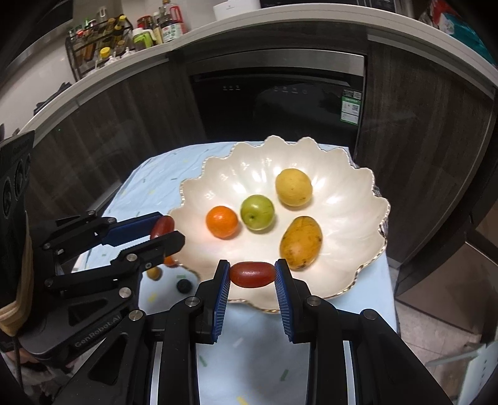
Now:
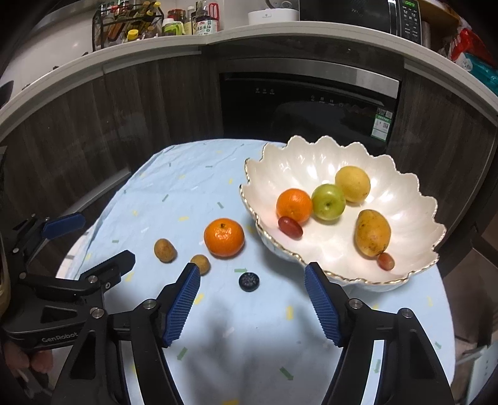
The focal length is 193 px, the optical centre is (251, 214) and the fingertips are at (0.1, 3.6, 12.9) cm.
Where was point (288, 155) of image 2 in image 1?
[232, 164]
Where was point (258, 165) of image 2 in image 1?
[195, 183]
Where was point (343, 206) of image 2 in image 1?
[268, 216]
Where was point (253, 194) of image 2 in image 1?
[186, 214]
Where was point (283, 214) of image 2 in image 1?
[211, 230]
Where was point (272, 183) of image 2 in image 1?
[212, 196]
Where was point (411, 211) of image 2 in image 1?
[359, 214]
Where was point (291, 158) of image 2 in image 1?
[236, 166]
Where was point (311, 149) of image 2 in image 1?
[255, 153]
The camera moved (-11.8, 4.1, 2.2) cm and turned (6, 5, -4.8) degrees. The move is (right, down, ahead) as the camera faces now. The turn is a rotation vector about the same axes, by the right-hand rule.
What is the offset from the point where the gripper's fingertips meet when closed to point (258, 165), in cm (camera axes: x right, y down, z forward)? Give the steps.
Match in image 1: (195, 183)
Lens distortion: small
Without the rotation = (195, 183) rotated by (-6, -5, 4.8) degrees = (179, 198)
Parallax in x = 179 − 258 = -79 px
Pixels from centre = 179 − 251 = -72 px
Depth = (focal length × move right − pixels from centre × move ahead) ÷ parallax = (193 × (-11.8) − (-72) × 2.2) ÷ (-79) = (-2277.4 − (-158.4)) ÷ (-79) = -2119 ÷ (-79) = 26.8 cm
Right of the camera = (x − centre x) × depth ÷ focal length = (258 − 251) × 26.8 ÷ 193 = 1.0 cm
Down from the camera = (y − centre y) × depth ÷ focal length = (165 − 214) × 26.8 ÷ 193 = -6.8 cm
Offset = (right, down, depth) − fingertips = (1.0, -6.8, 26.8) − (0.1, 3.6, 12.9) = (0.9, -10.4, 13.9) cm
Would closing now pinch that exact spot? no
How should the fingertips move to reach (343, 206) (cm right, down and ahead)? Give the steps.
Match in image 1: (268, 216)
Lens distortion: too large to triangulate
Depth ≈ 22.4 cm
Right of the camera ≈ 11.5 cm
Down from the camera ≈ -1.1 cm
Offset = (right, down, depth) − fingertips = (11.5, -1.1, 22.4) − (0.1, 3.6, 12.9) = (11.4, -4.7, 9.5) cm
Would closing now pinch that exact spot? no
